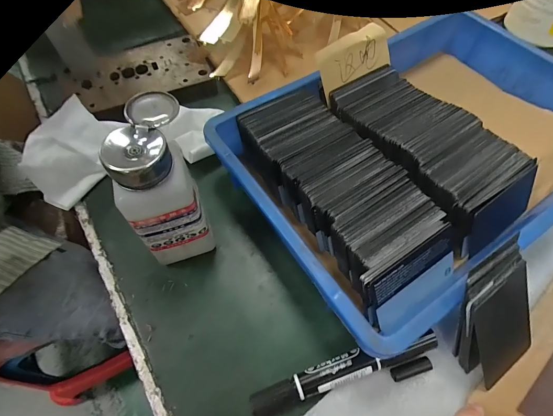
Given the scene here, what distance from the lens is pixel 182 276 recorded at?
275mm

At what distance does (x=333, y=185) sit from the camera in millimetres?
257

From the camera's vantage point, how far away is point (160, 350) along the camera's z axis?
244 mm

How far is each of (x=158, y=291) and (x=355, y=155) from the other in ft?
0.698

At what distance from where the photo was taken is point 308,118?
297 mm

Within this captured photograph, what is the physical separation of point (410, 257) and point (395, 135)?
121 mm

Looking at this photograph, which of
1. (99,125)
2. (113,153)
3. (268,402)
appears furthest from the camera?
(99,125)

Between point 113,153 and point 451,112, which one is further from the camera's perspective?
point 451,112

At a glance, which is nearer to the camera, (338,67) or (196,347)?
(196,347)

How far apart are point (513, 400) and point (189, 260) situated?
0.275m

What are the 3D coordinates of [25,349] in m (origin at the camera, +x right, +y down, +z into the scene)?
(-0.454, 0.256, 0.554)

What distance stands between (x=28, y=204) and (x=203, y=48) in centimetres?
43.7

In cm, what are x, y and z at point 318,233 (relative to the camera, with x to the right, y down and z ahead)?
(3.7, 2.2, 26.6)

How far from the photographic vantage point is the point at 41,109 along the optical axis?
1.208 feet

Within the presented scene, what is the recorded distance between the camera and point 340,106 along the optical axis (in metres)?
0.305

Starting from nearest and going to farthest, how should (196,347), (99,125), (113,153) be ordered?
(113,153), (196,347), (99,125)

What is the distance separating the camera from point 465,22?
37.2cm

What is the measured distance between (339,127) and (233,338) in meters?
0.213

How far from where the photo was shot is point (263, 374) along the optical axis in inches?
9.37

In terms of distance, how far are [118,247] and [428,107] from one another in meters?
0.331

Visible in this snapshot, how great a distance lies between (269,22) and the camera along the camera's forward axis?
38.2 centimetres

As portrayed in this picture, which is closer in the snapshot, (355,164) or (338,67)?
(355,164)

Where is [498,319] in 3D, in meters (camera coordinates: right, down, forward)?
(0.163, 0.082, 0.221)
